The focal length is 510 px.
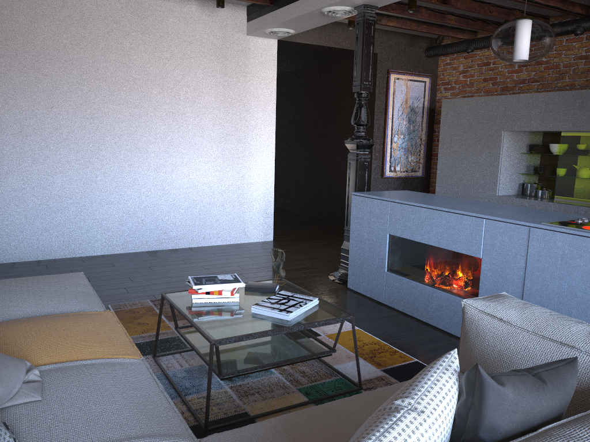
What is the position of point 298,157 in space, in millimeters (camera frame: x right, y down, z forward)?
(54, -1142, 8714)

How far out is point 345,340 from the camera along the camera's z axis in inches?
128

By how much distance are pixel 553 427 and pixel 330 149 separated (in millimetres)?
6875

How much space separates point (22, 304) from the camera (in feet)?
8.66

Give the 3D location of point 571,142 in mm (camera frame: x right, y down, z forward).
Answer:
(2879, -854, 5325)

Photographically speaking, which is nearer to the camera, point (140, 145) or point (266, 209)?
point (140, 145)

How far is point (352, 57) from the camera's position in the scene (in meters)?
7.20

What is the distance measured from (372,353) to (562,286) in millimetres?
1112

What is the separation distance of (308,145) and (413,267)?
5000 millimetres

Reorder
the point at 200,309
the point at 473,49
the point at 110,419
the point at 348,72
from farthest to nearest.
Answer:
the point at 348,72 → the point at 473,49 → the point at 200,309 → the point at 110,419

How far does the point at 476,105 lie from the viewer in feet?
19.4

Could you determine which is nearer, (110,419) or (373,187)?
(110,419)

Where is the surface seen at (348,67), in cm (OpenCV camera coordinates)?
(77, -226, 734)

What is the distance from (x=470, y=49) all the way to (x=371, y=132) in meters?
1.60

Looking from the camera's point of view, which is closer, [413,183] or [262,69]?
[262,69]

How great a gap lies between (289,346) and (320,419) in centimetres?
104

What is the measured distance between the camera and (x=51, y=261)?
5060 mm

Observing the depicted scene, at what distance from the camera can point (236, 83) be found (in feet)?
19.2

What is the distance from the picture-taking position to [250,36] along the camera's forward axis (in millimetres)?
5842

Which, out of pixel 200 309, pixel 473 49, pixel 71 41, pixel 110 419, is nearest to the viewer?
pixel 110 419

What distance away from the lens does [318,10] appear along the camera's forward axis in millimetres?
4581

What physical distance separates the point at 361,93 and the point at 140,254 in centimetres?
285

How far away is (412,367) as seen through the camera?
2892 millimetres
